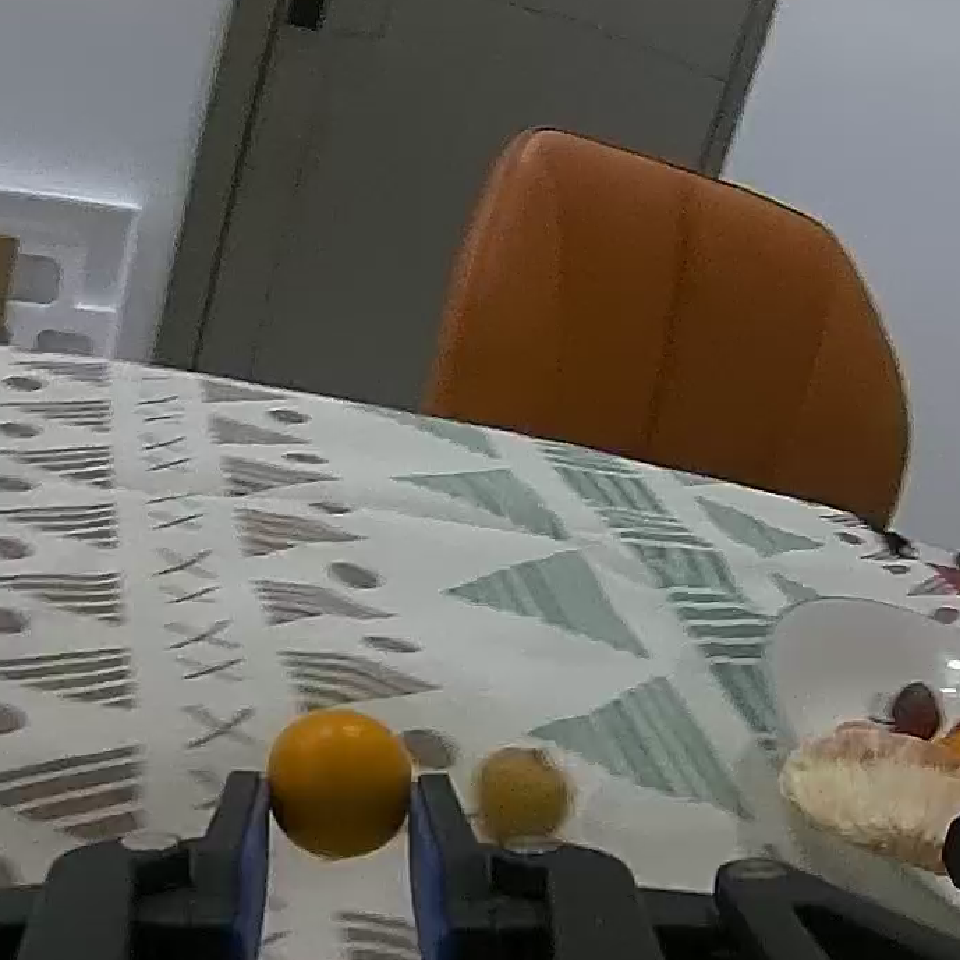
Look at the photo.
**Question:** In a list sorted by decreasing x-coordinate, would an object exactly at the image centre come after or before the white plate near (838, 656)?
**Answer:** after

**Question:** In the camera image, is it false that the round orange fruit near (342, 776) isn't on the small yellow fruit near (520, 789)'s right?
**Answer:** no

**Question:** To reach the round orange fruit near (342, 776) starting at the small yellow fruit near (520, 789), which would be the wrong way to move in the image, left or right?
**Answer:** right

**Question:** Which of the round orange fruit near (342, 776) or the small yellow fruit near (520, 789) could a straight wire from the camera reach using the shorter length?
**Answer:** the round orange fruit

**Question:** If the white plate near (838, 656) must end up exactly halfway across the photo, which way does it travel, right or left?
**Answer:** left

